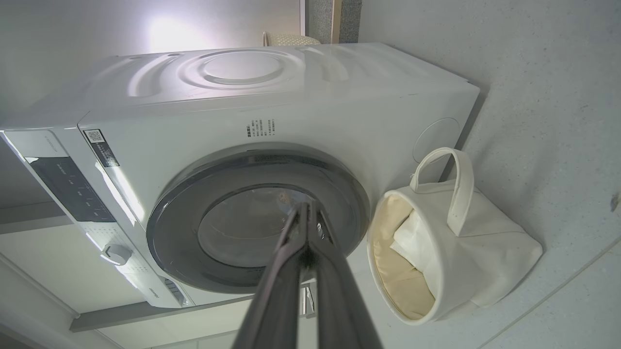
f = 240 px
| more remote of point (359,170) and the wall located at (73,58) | the wall located at (73,58) |
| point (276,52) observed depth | 64cm |
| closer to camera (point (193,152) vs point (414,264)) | point (193,152) |
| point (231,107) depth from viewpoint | 36cm |
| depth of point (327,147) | 45cm |
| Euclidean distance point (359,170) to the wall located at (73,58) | 129cm |
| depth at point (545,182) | 39cm |
